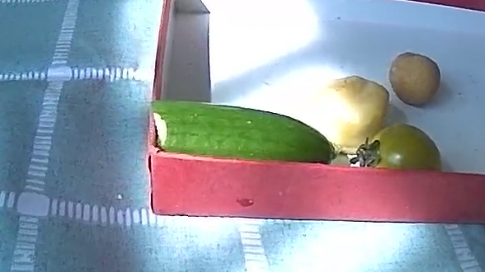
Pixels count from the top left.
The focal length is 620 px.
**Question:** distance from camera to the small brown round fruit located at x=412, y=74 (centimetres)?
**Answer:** 30.8 cm.

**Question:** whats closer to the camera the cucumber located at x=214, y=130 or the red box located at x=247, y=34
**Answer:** The cucumber.

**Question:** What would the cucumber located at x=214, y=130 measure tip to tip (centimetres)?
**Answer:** 7.4 cm.

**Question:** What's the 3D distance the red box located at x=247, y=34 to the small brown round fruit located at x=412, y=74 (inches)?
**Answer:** 4.2 in.

